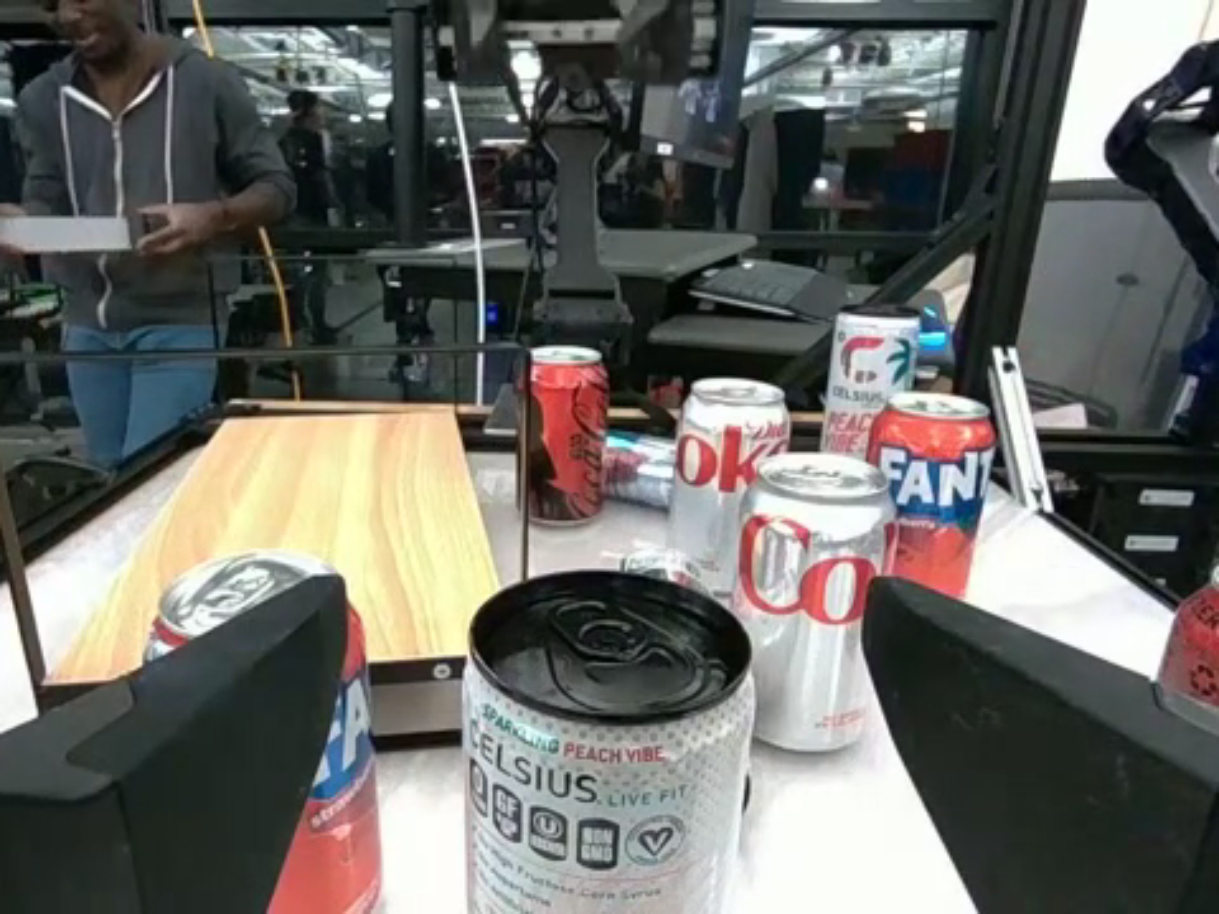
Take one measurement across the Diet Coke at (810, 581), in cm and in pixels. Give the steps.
Physical span ~ 12.7 cm
Edge pixels: (787, 748), (829, 454)
Apparent span = sqrt((829 - 787)**2 + (748 - 454)**2) = 297 px
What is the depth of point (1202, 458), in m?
0.715
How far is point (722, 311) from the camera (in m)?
1.096
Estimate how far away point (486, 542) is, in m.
0.464
